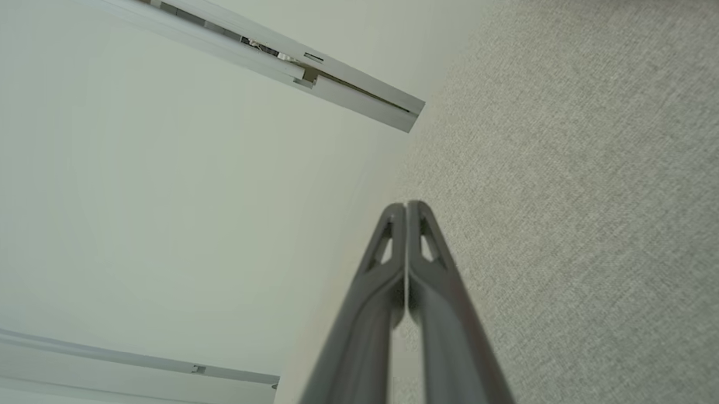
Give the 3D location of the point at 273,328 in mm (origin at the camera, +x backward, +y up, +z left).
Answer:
(-1137, -361, 244)

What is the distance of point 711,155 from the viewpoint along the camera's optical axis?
12.7cm

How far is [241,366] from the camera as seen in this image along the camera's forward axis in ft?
4.083

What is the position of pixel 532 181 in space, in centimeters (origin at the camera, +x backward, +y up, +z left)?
(-20.8, 1.1, -9.8)

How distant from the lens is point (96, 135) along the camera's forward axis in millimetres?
754

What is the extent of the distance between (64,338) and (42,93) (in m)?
0.768

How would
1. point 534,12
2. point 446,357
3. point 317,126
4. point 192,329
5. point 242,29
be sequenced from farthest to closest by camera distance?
point 192,329, point 317,126, point 242,29, point 534,12, point 446,357

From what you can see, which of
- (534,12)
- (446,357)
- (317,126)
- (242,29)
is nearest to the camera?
(446,357)

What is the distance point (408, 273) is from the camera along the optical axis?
0.082 meters

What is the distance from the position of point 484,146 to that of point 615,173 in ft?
0.355

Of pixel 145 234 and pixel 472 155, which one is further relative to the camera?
pixel 145 234

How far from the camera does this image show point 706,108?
131 millimetres

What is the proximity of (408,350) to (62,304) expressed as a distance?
3.693ft

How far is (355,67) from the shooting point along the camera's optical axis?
0.687 meters

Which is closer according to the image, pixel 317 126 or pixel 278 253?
pixel 317 126

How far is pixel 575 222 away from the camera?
0.572 ft

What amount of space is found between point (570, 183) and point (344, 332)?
6.29 inches

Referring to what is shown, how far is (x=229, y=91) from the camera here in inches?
28.06

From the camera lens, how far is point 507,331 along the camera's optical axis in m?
0.197

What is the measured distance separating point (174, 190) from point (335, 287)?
0.509 metres

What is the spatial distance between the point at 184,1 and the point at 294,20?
17.3 centimetres

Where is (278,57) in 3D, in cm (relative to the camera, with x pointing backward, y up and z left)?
(-67.8, 25.7, 14.2)

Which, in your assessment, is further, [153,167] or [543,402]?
[153,167]
